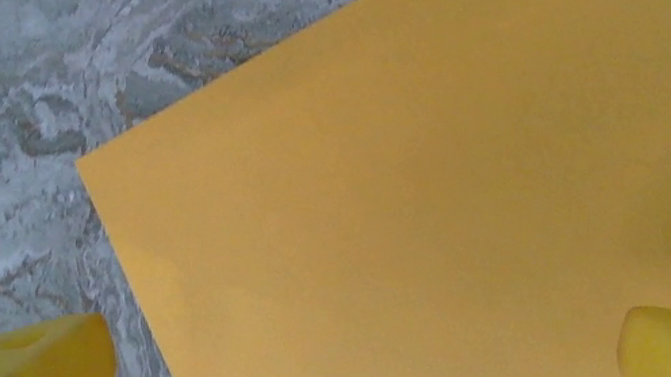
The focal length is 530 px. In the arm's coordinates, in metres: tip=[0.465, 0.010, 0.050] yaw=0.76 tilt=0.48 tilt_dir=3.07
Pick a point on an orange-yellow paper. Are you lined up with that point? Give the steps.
Orange-yellow paper: at (391, 237)
Going straight down, the gripper lands at: (411, 276)
Gap right in the picture ≈ -0.005 m
Gap up in the picture ≈ 0.009 m
Picture right, in the arm's axes = (cos(yaw), sin(yaw)) = (cos(0.76), sin(0.76)) = (0.725, 0.689)
Picture up, in the arm's axes = (-sin(yaw), cos(yaw)) = (-0.689, 0.725)
Move = gap right · picture right + gap up · picture up = -0.005 · (0.725, 0.689) + 0.009 · (-0.689, 0.725) = (-0.010, 0.003) m
Goal = tip + move = (0.465, 0.010) + (-0.010, 0.003) = (0.455, 0.013) m
Distance to move = √((-0.010)² + 0.003²) = 0.010 m
Lined up (within 0.02 m)? 0.010 < 0.02, so yes
